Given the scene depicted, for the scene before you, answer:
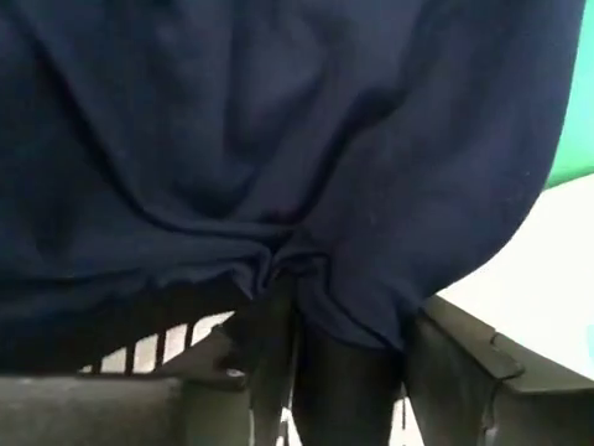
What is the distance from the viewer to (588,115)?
0.116 m

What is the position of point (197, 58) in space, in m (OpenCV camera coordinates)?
(-0.027, -0.045, 0.109)

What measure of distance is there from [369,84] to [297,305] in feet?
0.194

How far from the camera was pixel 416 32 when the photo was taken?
10.4 cm

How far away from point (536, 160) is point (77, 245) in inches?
4.98

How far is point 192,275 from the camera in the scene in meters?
0.113

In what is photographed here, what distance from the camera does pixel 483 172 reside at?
99 mm

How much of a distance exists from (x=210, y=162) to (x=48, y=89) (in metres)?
0.049

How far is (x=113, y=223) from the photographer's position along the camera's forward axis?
11.4 centimetres

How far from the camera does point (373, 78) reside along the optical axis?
104 mm

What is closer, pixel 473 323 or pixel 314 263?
pixel 473 323

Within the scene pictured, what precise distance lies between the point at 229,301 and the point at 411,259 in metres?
0.053

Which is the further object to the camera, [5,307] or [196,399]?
[5,307]

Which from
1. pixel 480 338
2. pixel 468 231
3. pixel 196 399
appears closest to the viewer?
pixel 196 399

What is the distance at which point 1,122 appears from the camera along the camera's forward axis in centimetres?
10.9

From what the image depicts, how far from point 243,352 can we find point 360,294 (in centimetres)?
3.5

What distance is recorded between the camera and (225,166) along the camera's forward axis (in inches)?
4.37

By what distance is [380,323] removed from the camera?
0.088 meters

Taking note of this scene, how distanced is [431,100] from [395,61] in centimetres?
1.4

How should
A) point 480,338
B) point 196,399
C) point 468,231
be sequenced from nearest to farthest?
point 196,399 < point 480,338 < point 468,231

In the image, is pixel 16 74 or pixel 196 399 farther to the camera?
pixel 16 74

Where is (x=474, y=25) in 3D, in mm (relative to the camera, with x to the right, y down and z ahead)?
(44, -49, 100)

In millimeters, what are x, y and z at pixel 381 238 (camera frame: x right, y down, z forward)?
(20, 4, 96)
